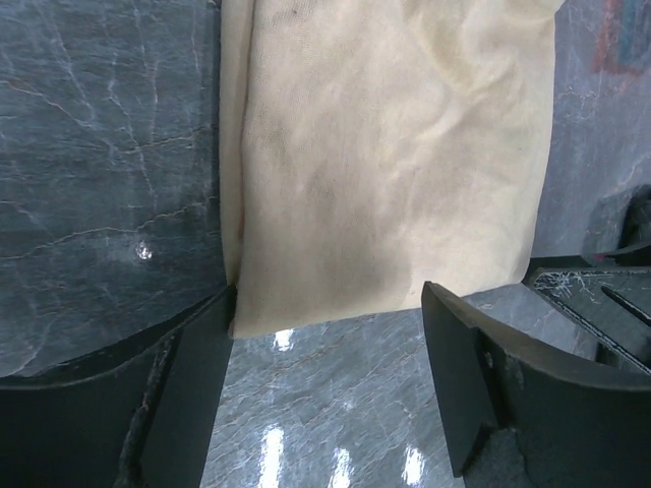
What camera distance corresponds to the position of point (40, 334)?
4.55 inches

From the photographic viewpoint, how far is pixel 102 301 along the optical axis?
124mm

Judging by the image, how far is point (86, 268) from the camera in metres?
0.120

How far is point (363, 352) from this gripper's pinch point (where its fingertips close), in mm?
72

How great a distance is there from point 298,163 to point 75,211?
0.070 m

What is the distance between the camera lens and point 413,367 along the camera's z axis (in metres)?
0.240

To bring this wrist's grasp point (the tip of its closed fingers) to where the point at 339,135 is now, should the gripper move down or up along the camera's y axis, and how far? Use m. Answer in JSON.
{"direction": "up", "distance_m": 0.059}

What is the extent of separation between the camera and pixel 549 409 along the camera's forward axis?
63 mm

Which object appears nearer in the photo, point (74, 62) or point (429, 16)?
point (74, 62)

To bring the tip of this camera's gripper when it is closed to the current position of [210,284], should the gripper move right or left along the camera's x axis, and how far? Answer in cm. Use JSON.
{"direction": "left", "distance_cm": 4.3}

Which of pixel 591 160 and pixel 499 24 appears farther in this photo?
pixel 591 160

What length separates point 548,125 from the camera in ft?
0.751

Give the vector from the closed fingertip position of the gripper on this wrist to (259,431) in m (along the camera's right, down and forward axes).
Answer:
(-0.030, 0.063, 0.025)

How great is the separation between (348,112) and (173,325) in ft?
0.322

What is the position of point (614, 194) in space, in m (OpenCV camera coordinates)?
(0.302, -0.054, 0.420)

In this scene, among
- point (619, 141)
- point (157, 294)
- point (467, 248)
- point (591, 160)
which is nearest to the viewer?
point (157, 294)

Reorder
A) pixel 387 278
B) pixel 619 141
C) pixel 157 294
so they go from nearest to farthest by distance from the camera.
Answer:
1. pixel 157 294
2. pixel 387 278
3. pixel 619 141

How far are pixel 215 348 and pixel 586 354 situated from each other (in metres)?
0.479

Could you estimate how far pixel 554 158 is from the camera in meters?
0.310

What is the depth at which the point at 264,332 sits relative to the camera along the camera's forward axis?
0.138 m

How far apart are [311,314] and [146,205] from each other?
2.63 inches

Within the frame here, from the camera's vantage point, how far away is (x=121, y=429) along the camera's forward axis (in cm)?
7.0

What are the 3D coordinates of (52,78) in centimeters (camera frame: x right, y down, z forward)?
(-7.5, -4.5, 10.7)

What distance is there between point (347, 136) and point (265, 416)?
0.124 m

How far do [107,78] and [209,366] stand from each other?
89 mm

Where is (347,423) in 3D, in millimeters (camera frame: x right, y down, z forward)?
(9, 94, 210)

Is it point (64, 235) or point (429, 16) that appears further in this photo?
point (429, 16)
